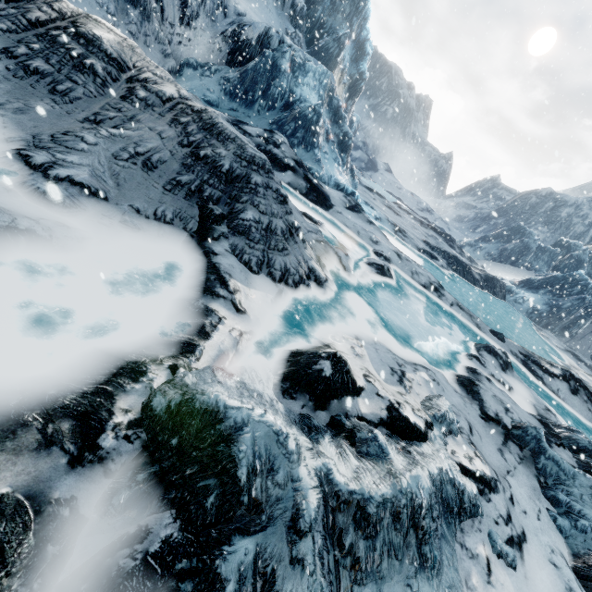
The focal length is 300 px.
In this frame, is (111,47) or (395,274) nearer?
(111,47)

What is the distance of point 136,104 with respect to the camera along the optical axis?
6172mm

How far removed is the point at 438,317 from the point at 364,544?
9.93 meters

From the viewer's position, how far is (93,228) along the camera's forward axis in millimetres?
4078

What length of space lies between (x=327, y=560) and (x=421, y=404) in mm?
3153

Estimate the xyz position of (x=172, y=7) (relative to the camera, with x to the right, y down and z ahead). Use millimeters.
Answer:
(-6489, -15142, 15555)

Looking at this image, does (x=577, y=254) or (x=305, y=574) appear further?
(x=577, y=254)

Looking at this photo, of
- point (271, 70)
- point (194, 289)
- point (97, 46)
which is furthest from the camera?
point (271, 70)

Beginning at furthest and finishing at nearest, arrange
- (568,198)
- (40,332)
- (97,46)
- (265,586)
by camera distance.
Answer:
(568,198) > (97,46) > (40,332) > (265,586)

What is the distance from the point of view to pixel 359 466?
9.76 ft

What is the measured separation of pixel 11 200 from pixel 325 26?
3658cm

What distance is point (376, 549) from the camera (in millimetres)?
2578

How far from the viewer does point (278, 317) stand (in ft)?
16.7

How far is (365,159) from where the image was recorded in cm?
6362

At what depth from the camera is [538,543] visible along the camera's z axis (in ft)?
13.8

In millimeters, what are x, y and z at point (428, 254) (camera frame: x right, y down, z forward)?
(9186, -2849, 20484)

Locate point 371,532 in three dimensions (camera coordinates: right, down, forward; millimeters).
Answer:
(665, 2085, 2611)

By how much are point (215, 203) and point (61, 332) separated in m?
3.47

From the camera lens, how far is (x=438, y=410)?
4785mm

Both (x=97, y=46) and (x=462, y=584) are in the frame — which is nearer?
(x=462, y=584)

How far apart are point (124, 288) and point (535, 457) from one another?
24.8ft

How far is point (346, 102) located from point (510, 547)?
39.7m

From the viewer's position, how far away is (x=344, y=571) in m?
2.40
